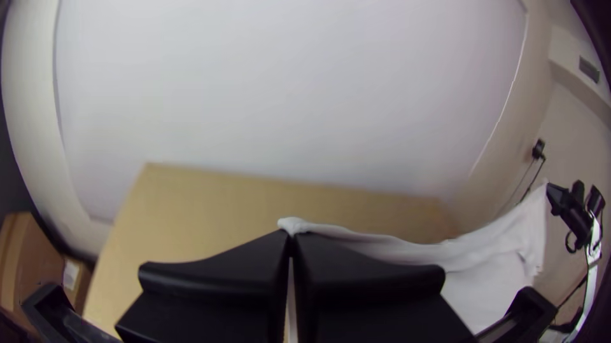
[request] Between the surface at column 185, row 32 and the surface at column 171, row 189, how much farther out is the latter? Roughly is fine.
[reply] 13 centimeters
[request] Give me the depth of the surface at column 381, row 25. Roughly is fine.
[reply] 44 centimeters
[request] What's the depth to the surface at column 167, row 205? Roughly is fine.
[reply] 47 centimeters
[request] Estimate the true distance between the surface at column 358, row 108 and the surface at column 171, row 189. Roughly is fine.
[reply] 56 centimeters
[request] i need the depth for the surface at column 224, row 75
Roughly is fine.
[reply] 48 centimeters
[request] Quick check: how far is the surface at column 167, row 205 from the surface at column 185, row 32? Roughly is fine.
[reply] 42 centimeters
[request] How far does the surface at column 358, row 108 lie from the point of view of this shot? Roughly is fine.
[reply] 60 centimeters
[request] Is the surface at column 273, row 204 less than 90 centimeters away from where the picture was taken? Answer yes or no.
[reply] yes
